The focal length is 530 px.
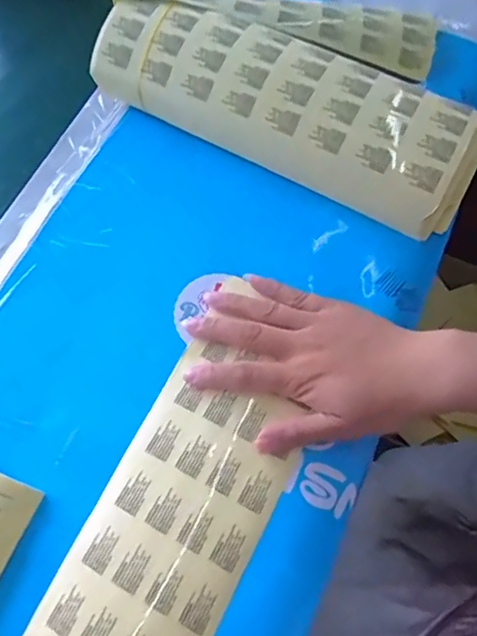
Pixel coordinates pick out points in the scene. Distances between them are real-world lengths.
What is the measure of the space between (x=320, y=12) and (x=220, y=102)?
13.5cm

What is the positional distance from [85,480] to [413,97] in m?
0.358

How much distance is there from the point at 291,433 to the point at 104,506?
12.8 cm

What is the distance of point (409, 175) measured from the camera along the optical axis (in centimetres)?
38.4

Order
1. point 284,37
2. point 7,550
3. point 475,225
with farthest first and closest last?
point 475,225 → point 284,37 → point 7,550

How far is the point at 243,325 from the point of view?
0.362 meters

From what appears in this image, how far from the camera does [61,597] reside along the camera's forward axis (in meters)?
0.317

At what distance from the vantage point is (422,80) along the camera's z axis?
0.470 metres

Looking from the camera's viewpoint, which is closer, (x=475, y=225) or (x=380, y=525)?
(x=380, y=525)

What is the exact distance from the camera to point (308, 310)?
372 millimetres

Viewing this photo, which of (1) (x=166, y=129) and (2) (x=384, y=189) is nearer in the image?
(2) (x=384, y=189)

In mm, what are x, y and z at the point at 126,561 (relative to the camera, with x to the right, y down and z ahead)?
(-68, 147, 322)

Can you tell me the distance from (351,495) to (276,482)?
50mm

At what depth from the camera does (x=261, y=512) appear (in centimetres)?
33.7

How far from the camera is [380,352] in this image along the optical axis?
340mm

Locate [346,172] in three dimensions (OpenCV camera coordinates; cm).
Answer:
(8.2, -11.0, 40.1)

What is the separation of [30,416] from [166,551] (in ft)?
0.430

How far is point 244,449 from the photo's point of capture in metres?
0.351

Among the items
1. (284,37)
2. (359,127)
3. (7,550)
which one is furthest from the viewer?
(284,37)

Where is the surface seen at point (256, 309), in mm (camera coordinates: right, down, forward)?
(13, -6, 373)

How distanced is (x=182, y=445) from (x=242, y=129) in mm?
246

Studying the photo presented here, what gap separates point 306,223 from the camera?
43.1 cm

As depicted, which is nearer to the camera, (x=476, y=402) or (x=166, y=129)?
(x=476, y=402)
